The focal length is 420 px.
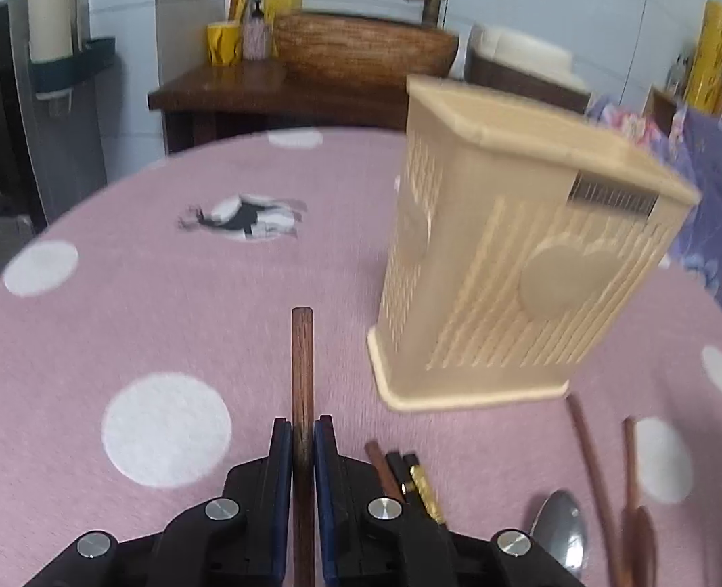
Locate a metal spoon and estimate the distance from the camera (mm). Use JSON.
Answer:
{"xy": [563, 527], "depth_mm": 163}

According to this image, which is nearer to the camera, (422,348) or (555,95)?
(422,348)

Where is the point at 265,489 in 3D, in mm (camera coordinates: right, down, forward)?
(-20, 43, 83)

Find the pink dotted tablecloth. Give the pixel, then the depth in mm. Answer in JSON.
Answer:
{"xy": [167, 303], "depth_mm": 257}

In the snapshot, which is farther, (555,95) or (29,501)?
(555,95)

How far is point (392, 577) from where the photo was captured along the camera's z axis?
2.53 inches

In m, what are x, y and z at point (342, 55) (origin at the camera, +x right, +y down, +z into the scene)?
(-0.020, -0.425, 0.654)

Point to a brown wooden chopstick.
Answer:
[302,364]

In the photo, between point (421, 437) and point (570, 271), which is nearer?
point (570, 271)

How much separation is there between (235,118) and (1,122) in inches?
17.80

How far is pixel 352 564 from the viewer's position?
0.213ft

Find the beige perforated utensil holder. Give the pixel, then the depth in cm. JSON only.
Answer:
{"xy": [519, 269], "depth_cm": 16.2}

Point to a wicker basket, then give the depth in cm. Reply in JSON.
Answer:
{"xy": [363, 46], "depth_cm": 63.5}

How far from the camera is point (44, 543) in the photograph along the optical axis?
0.414 ft

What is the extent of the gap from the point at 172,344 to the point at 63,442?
0.298ft

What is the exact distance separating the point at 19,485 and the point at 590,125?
0.36 m

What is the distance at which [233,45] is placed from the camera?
84.7 cm

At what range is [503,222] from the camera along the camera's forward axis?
144 millimetres

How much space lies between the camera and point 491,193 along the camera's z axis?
135 mm

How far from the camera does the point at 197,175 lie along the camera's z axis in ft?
1.30

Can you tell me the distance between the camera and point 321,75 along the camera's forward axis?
70.3cm

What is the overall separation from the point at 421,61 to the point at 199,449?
73.3cm
